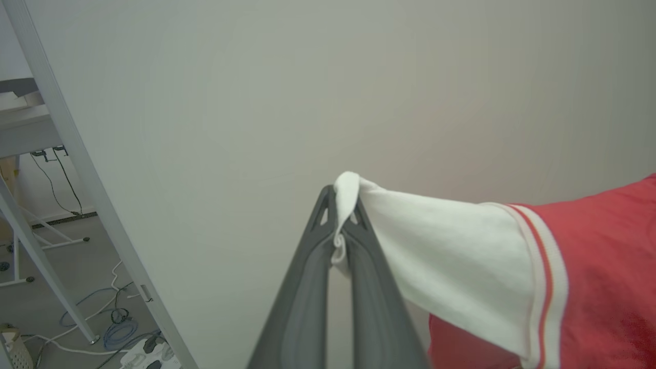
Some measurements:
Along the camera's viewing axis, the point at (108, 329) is 83 centimeters out.
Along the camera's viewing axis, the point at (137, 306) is 92 centimeters out.
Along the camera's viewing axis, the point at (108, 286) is 107 centimeters out.
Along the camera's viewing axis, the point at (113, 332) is 81 centimeters out.
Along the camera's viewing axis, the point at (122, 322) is 85 centimeters out.
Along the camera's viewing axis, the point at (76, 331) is 84 centimeters out.
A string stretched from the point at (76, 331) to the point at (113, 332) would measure 17 centimeters.
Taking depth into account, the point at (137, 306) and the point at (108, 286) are 29 centimeters apart.
